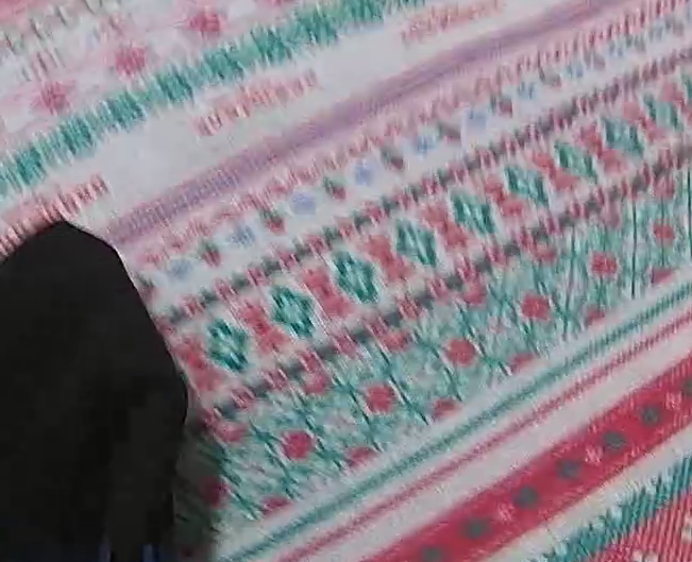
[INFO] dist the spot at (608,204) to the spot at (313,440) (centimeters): 10
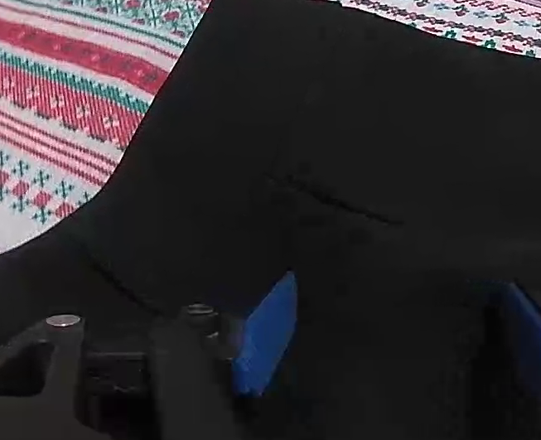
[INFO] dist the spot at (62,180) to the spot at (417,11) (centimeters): 17
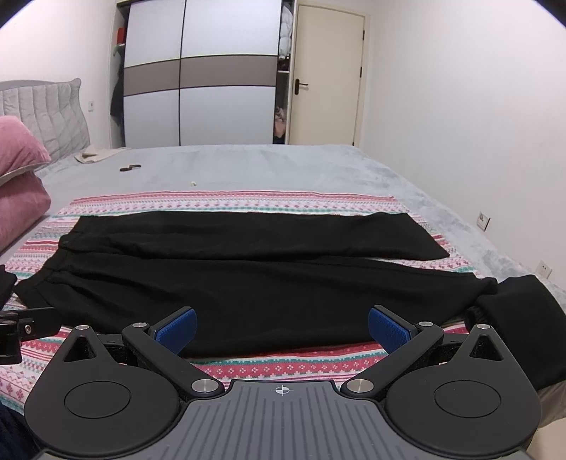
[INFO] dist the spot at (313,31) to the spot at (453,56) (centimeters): 163
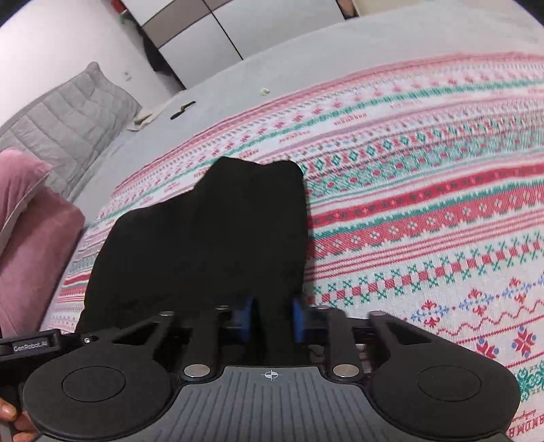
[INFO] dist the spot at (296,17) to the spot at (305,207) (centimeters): 198
